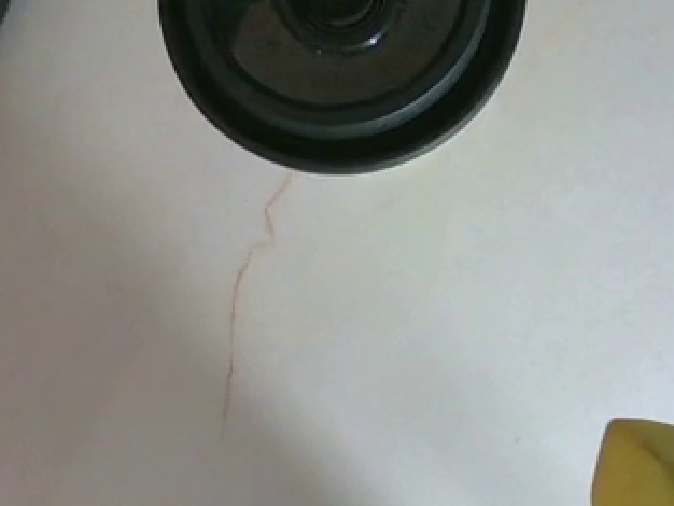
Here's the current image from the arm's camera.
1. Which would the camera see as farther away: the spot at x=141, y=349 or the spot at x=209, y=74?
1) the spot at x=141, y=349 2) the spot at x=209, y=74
1) the spot at x=141, y=349
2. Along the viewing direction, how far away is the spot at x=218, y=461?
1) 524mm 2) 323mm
2) 323mm
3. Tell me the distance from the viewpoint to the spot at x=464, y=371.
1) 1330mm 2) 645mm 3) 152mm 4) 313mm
4) 313mm
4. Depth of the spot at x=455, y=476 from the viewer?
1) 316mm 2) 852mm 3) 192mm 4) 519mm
1) 316mm
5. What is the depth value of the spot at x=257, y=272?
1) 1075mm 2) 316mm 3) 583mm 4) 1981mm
2) 316mm
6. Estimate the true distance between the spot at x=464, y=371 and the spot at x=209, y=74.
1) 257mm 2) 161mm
2) 161mm
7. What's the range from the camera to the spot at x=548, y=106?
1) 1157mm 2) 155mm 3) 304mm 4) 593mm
3) 304mm
